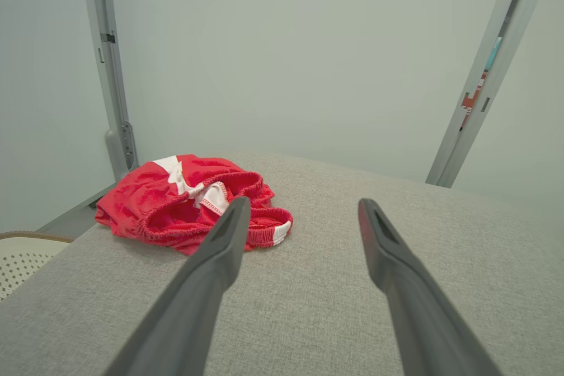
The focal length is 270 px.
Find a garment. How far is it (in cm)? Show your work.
Location: (189, 205)
Opposite edges: (96, 211), (271, 198)
Size in pixels = √((271 − 96)² + (211 − 198)²) = 175 px
Physical size ≈ 19.6 cm
Distance from the camera = focal length × physical size / size in pixels = 270 × 19.6 / 175 = 30.2 cm
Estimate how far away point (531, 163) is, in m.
0.697
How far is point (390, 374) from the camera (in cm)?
19.5
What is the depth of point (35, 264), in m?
0.549
